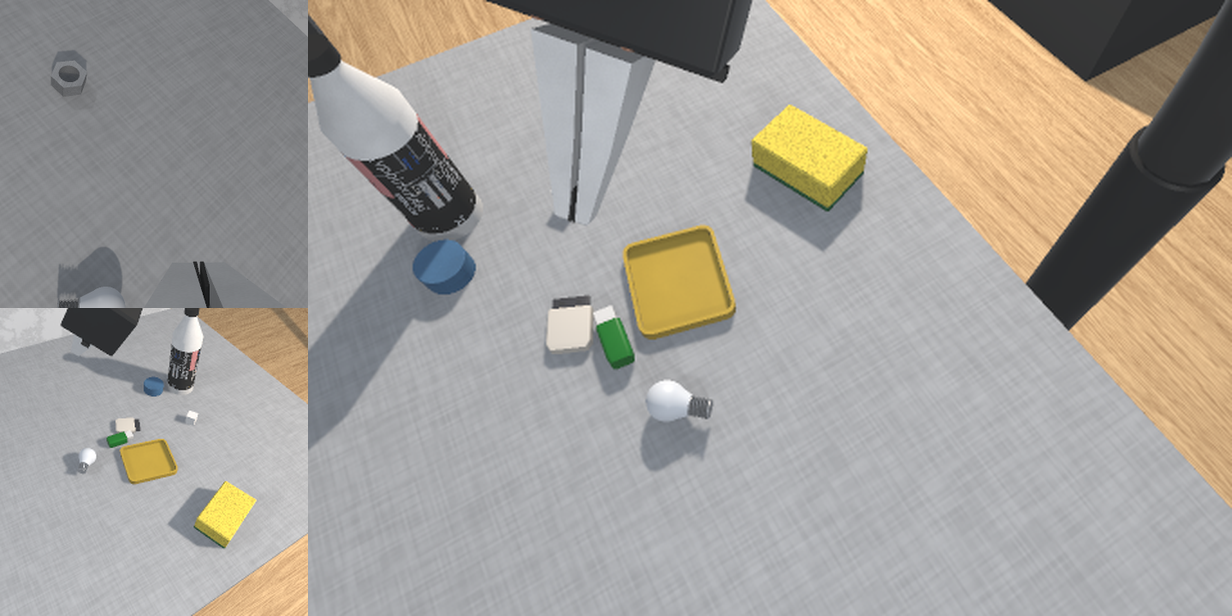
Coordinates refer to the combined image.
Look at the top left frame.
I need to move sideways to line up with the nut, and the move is 11 cm left.
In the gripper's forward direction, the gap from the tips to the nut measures 32 cm.
